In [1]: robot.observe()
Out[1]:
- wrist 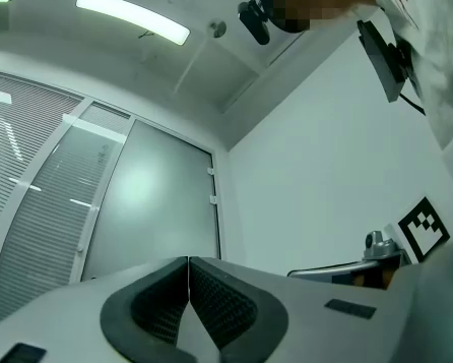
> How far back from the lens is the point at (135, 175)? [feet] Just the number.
3.0
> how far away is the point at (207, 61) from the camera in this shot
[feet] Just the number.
6.5
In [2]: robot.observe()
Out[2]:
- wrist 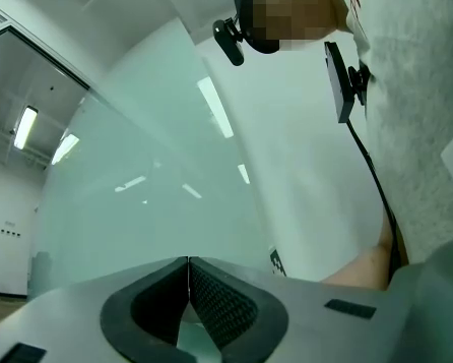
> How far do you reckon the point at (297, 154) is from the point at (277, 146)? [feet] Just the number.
0.2
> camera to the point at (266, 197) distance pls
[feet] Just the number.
1.5
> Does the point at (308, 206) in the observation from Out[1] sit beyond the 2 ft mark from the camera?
Yes.
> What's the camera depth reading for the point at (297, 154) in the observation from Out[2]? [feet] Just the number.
1.6
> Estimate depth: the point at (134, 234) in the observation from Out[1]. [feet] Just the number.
2.4
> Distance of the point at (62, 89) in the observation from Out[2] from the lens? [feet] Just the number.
4.5
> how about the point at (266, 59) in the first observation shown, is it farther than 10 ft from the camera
No.
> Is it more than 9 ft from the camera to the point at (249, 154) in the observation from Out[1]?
No.
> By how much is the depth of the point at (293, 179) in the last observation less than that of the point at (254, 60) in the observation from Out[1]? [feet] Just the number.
4.7
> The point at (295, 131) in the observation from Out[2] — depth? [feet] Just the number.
1.7
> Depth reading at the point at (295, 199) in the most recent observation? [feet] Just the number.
1.4
